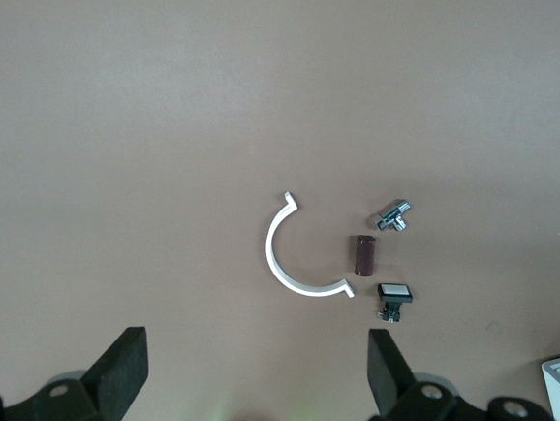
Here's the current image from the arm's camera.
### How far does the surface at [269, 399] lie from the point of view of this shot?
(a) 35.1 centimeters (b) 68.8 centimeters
(b) 68.8 centimeters

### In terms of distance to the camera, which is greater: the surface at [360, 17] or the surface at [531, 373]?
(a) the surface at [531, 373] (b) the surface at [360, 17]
(a) the surface at [531, 373]

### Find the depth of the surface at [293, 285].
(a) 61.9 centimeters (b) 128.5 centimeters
(a) 61.9 centimeters

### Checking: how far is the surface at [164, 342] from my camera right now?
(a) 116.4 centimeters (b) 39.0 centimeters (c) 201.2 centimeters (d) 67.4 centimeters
(d) 67.4 centimeters

